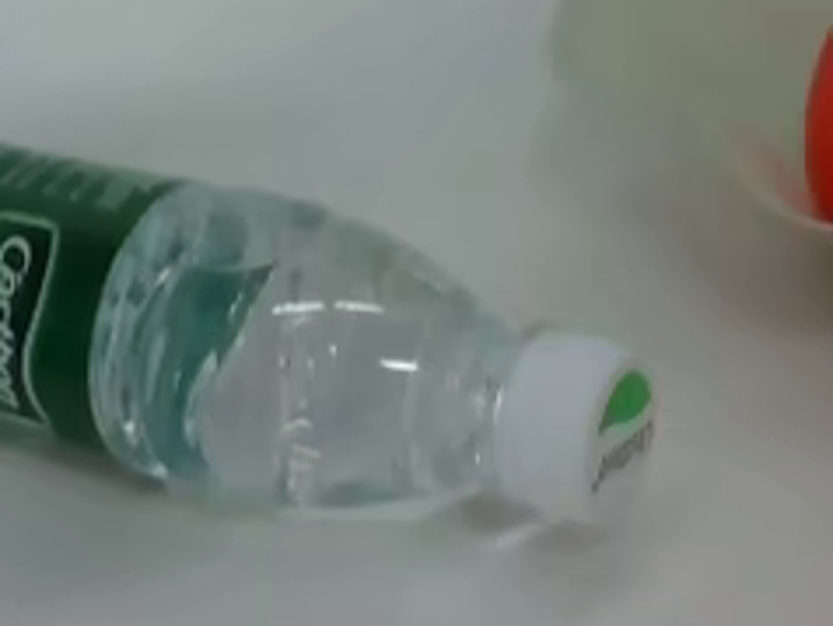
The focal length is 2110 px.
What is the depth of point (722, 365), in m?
0.43
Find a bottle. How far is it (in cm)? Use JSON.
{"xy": [236, 344], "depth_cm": 38.9}
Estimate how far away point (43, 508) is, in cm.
43.3
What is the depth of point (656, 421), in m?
0.42
